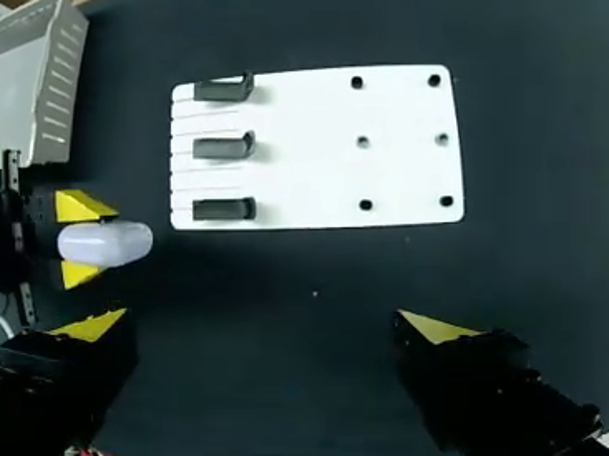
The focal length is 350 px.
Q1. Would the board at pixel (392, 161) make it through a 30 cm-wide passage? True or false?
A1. true

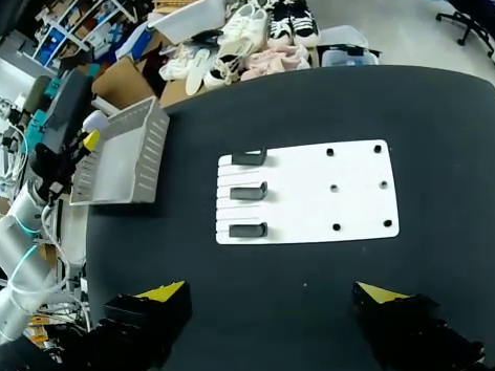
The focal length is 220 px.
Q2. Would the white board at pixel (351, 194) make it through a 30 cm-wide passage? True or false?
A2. true

